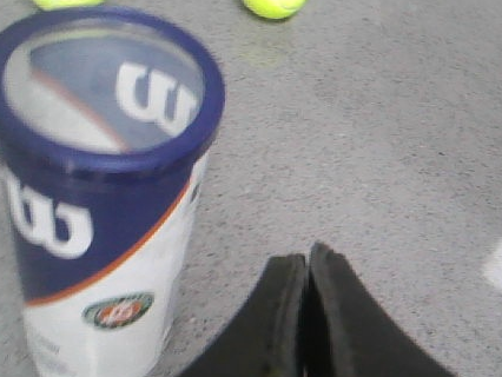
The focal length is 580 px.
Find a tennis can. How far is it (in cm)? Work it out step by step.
Position in the image: (99, 209)
Edges: (9, 219), (200, 181)
Apparent size = √((200 − 9)² + (219 − 181)²) = 195 px
True size ≈ 6.5 cm
Distance = focal length × true size / apparent size = 580 × 6.5 / 195 = 19.3 cm
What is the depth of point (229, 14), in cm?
53.3
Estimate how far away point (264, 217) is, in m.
0.416
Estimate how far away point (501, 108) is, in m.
0.560
